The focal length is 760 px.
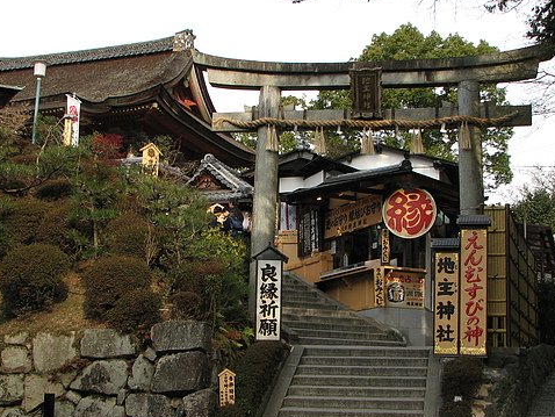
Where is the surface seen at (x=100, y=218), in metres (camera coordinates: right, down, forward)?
(-3.19, 0.19, 13.84)

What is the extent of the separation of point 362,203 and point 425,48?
1531cm

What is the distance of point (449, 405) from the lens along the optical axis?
35.2ft

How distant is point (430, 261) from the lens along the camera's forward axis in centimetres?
2152

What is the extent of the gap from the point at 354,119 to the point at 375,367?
209 inches

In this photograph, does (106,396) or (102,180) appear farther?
(102,180)

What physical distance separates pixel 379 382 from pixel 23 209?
7056mm

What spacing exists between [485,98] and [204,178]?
14386 millimetres

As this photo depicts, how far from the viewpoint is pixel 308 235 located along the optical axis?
24388mm

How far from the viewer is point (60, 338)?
464 inches

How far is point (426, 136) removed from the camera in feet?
117

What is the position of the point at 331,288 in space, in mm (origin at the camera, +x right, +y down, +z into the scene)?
(1529, 2268, 21591)

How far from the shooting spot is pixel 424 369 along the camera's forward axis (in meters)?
13.4

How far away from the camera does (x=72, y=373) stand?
11.6 meters

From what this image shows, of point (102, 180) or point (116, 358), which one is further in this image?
point (102, 180)

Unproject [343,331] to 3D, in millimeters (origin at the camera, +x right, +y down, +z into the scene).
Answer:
(1486, 2787, 17262)

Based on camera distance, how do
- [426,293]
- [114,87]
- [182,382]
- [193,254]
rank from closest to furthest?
[182,382], [193,254], [426,293], [114,87]

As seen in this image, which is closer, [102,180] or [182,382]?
[182,382]

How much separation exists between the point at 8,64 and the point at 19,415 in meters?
27.1

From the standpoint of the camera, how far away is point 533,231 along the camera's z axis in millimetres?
25101

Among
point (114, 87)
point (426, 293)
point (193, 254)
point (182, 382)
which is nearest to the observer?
point (182, 382)

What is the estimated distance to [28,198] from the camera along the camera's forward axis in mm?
15337

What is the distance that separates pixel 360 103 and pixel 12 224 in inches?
284
